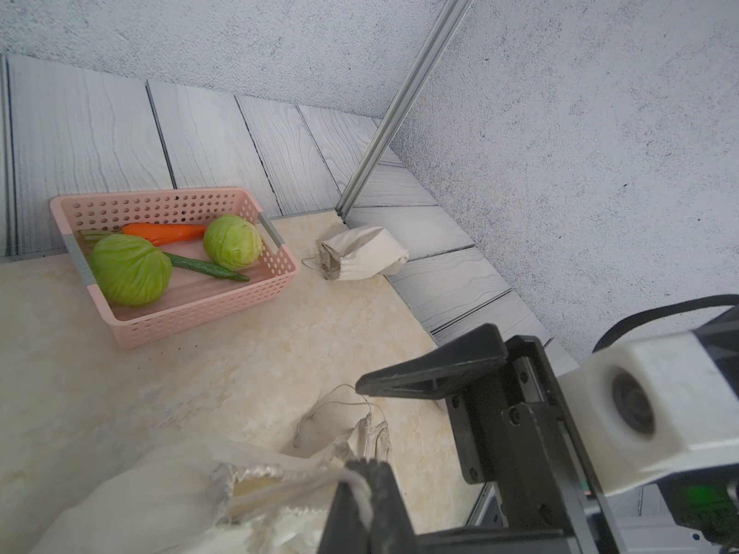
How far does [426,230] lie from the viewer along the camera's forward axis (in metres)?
0.789

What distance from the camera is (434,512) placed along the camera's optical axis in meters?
0.520

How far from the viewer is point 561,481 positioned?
5.17 inches

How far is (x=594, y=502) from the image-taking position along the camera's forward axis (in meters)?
0.130

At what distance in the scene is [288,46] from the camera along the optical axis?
1.668 ft

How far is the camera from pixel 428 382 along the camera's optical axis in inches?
7.05

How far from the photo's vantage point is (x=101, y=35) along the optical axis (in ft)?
1.148

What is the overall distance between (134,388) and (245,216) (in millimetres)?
339

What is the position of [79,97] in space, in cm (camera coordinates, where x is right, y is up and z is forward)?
(-34.6, 20.0, 36.5)

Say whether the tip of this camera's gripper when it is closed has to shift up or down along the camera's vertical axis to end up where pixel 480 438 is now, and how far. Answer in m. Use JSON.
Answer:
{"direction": "down", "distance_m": 0.035}

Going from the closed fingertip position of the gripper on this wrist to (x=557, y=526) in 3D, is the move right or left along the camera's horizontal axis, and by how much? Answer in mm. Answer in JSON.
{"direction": "right", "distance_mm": 83}

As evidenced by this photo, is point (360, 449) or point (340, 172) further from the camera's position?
point (340, 172)

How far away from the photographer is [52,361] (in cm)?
35.9

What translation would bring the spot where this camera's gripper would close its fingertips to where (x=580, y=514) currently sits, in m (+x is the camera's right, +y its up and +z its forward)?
(0.090, -0.036, 0.034)

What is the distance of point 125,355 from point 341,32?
59.0 cm

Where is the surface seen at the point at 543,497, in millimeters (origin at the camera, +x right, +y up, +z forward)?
(77, -92, 136)

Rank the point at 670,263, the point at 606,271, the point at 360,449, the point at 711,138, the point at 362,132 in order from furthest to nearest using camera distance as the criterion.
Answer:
the point at 362,132, the point at 606,271, the point at 670,263, the point at 711,138, the point at 360,449

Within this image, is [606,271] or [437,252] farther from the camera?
[437,252]

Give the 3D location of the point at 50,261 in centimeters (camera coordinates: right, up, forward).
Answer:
(-45.5, 2.1, 42.3)

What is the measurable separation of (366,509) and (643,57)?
735mm

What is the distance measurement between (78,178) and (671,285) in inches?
37.12

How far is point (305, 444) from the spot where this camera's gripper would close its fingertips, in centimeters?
42.9

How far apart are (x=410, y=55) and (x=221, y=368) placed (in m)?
0.703

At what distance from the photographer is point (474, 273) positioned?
2.457 ft

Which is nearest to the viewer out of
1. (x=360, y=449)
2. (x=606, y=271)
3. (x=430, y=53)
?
(x=360, y=449)

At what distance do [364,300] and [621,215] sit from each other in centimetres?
51.2

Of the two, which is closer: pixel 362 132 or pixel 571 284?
pixel 571 284
